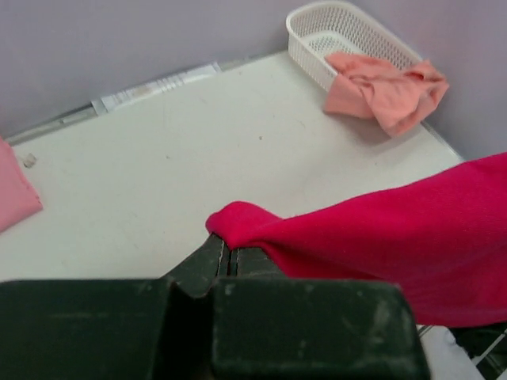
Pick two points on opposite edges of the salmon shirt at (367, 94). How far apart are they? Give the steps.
Physical span: about 24.4 cm
Edge pixels: (329, 91), (439, 101)
Span in pixels = sqrt((439 - 329)^2 + (101 - 91)^2) = 110 px
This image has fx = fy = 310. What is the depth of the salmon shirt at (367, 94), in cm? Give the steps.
Distance = focal length * physical span / span in pixels = 310 * 24.4 / 110 = 68.8 cm
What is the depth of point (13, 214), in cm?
53.3
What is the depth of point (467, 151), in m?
0.763
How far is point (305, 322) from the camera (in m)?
0.032
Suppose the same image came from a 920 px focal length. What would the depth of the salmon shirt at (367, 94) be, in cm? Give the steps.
Distance = focal length * physical span / span in pixels = 920 * 24.4 / 110 = 204.1 cm
